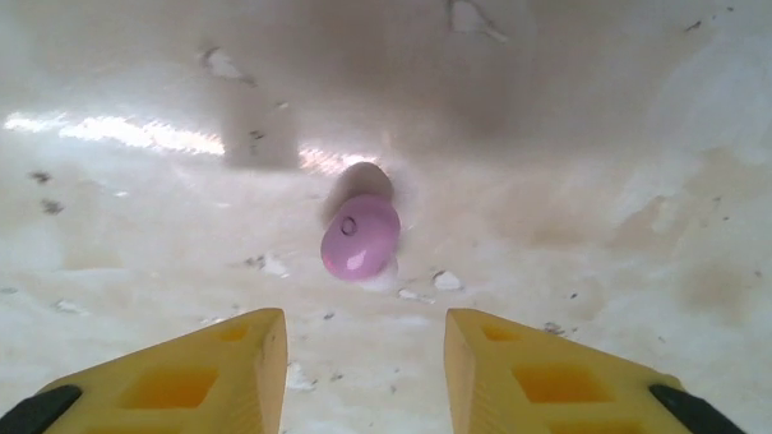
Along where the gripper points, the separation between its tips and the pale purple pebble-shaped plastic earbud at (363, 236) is 23 mm.
